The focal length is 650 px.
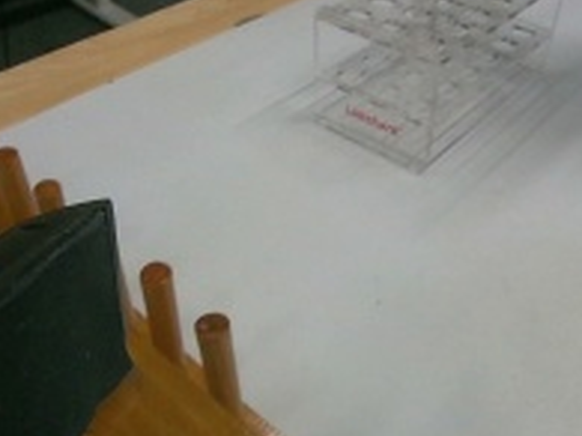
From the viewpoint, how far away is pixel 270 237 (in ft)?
1.064

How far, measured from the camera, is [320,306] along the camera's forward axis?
0.954 feet

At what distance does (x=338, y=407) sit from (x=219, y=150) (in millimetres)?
178

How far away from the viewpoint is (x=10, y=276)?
2.75 inches

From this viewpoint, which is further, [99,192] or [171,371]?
[99,192]

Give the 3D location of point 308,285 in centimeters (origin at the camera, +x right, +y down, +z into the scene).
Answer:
(0.9, 3.1, 30.0)

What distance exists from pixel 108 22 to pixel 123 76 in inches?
58.18

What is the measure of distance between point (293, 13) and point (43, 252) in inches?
18.24

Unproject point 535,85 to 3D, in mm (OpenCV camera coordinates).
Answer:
(168, -91, 425)

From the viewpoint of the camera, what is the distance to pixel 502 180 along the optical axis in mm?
352

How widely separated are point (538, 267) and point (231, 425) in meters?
0.200

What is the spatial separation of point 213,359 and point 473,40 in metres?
0.225

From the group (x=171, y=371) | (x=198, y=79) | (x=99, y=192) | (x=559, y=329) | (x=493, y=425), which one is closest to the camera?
(x=171, y=371)

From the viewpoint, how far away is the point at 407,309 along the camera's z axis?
0.944ft

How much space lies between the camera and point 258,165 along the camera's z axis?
1.201 feet

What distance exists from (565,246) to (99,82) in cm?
33.2

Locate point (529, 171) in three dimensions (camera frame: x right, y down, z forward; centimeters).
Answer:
(13.7, -2.6, 35.7)

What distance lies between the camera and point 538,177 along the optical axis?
0.352 metres

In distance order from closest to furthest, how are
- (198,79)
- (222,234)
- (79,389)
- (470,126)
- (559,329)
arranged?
(79,389) < (559,329) < (222,234) < (470,126) < (198,79)

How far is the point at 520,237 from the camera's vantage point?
0.318 m

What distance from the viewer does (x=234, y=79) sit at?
0.437 meters

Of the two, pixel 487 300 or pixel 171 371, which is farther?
pixel 487 300
